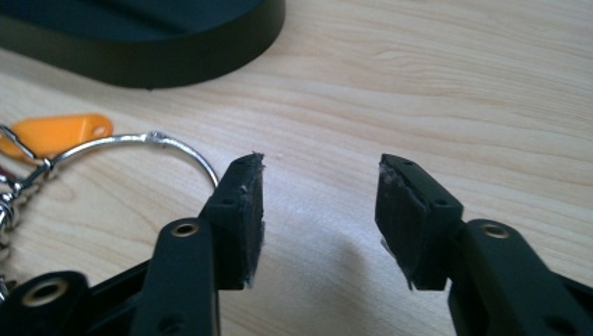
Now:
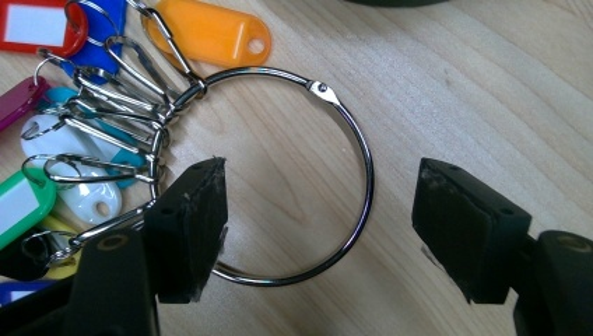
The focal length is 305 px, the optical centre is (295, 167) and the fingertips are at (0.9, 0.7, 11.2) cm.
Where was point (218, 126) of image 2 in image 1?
[70, 195]
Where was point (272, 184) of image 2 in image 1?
[128, 223]
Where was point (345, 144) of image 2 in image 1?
[189, 169]
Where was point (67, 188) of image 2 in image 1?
out of view
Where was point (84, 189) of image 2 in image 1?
out of view
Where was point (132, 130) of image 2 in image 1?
out of view
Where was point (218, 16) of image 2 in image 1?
[63, 120]
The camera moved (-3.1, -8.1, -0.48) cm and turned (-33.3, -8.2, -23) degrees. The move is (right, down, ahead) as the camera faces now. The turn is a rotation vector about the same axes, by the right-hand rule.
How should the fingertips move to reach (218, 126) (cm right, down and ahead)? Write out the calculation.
Match in image 1: (70, 195)
Lens distortion: small
Without the rotation = (70, 195) rotated by (33.3, 8.2, 23) degrees = (138, -84)
Shift in y = -84 − 126 = -210 px
Pixels from centre = -84 − 167 = -251 px
Depth = (focal length × move down − pixels from centre × move ahead) / shift = (305 × (-8.1) − (-251) × (-0.48)) / (-210) = (-2470.5 − 120.48) / (-210) = -2590.98 / (-210) = 12.3 cm
Right of the camera = (x − centre x) × depth / focal length = (218 − 295) × 12.3 / 305 = -3.1 cm
Down from the camera = (y − centre y) × depth / focal length = (126 − 167) × 12.3 / 305 = -1.7 cm
From the fingertips = (right, down, depth) − fingertips = (-3.1, -1.7, 12.3) − (0.9, 0.7, 11.2) = (-4.0, -2.4, 1.1) cm
If I closed now, would that point be between the fingertips? no
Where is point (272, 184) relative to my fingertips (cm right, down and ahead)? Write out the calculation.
Match in image 1: (128, 223)
Lens distortion: small
Without the rotation = (128, 223) rotated by (33.3, 8.2, 23) degrees = (192, -23)
Shift in y = -23 − 184 = -207 px
Pixels from centre = -23 − 167 = -190 px
Depth = (focal length × move down − pixels from centre × move ahead) / shift = (305 × (-8.1) − (-190) × (-0.48)) / (-207) = (-2470.5 − 91.2) / (-207) = -2561.7 / (-207) = 12.4 cm
Right of the camera = (x − centre x) × depth / focal length = (272 − 295) × 12.4 / 305 = -0.9 cm
Down from the camera = (y − centre y) × depth / focal length = (184 − 167) × 12.4 / 305 = 0.7 cm
From the fingertips = (right, down, depth) − fingertips = (-0.9, 0.7, 12.4) − (0.9, 0.7, 11.2) = (-1.8, 0.0, 1.2) cm
If I closed now, would that point be between the fingertips? maybe
